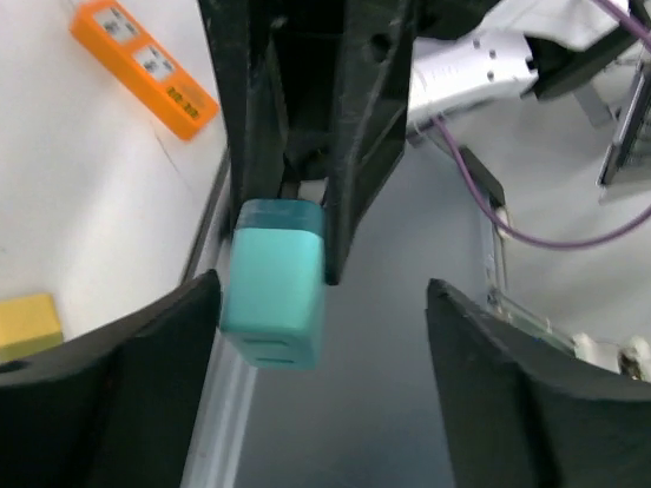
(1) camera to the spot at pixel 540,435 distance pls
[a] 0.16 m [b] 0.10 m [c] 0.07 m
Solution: [c]
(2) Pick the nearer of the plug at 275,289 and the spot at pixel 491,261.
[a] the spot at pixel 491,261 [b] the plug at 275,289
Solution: [b]
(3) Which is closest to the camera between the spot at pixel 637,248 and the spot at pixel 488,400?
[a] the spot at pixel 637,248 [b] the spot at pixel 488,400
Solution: [b]
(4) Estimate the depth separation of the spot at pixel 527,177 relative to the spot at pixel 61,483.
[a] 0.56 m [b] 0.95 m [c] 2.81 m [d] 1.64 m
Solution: [b]
